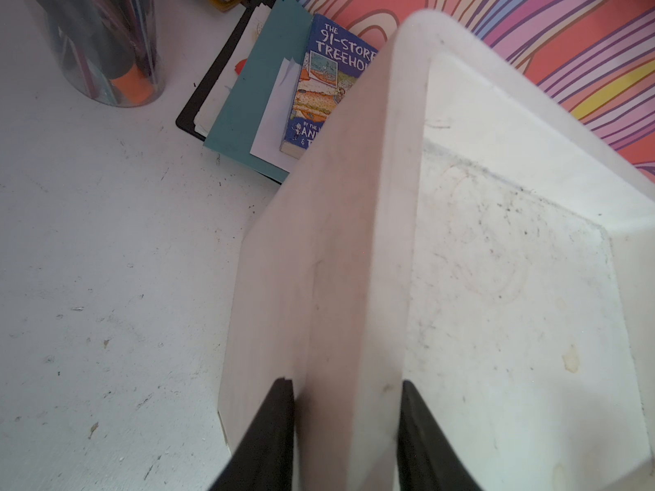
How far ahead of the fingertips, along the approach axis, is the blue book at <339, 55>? 0.374m
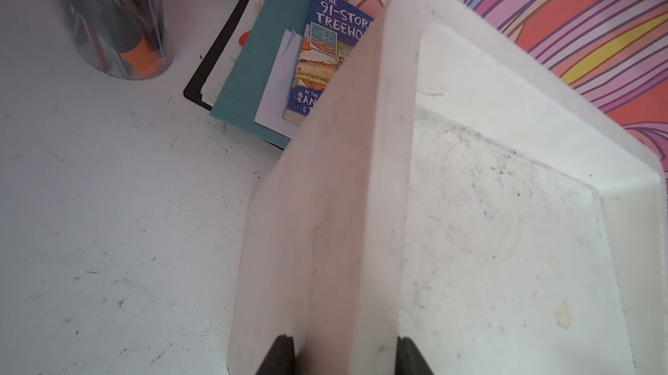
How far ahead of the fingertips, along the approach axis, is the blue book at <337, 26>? 0.370m
